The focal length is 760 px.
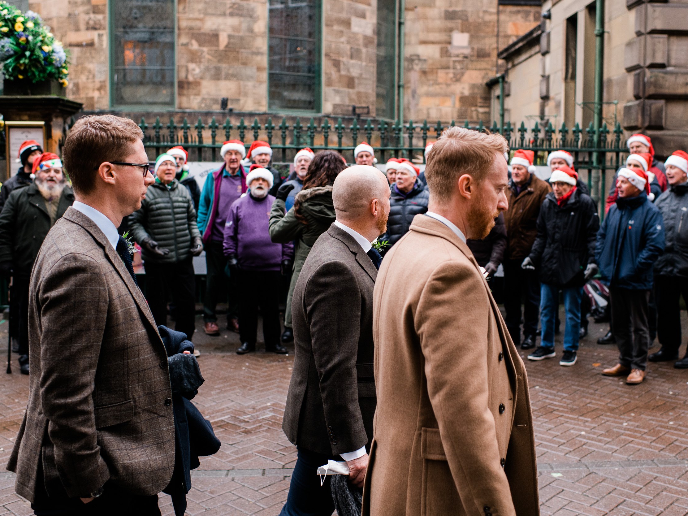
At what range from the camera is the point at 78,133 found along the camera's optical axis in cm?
241

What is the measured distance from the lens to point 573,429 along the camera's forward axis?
5802 millimetres

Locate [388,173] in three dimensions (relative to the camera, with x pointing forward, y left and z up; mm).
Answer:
(8413, -492, 935)

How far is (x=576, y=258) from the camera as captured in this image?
7.84m

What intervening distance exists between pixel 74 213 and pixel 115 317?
1.26 ft

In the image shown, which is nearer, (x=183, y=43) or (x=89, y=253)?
(x=89, y=253)

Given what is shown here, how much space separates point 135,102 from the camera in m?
14.7

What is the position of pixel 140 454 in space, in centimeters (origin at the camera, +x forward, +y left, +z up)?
(237, 63, -61)

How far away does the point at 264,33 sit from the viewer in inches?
576

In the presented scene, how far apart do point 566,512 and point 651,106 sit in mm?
8269

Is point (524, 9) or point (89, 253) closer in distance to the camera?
point (89, 253)

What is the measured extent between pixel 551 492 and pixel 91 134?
11.6 feet

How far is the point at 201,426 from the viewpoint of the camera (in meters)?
2.81

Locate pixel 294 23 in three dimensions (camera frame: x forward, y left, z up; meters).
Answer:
(15.02, 0.99, 4.64)

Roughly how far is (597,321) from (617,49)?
4776mm

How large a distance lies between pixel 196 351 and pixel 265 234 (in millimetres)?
1494

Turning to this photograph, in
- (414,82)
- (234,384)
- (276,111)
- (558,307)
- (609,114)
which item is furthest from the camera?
(414,82)

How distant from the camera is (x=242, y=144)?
31.3 feet

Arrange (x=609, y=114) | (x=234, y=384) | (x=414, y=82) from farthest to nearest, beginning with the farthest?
(x=414, y=82) → (x=609, y=114) → (x=234, y=384)

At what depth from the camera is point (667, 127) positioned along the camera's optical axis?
11.1 meters

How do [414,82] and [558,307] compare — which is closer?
[558,307]

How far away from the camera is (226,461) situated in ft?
16.9

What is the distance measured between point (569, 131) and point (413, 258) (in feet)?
37.2
